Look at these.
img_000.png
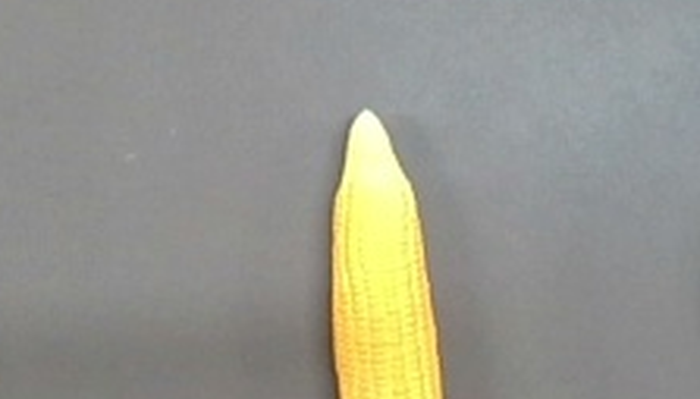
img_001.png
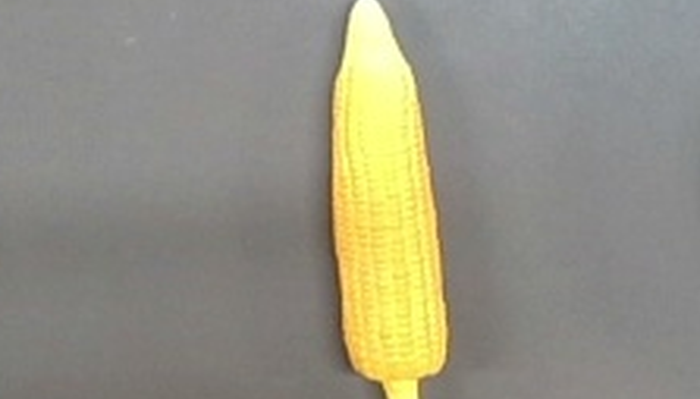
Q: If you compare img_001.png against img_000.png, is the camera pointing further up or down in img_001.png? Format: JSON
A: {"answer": "down"}
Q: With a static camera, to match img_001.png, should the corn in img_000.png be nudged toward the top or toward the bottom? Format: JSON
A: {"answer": "toward the top"}
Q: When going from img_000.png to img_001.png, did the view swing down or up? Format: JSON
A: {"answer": "down"}
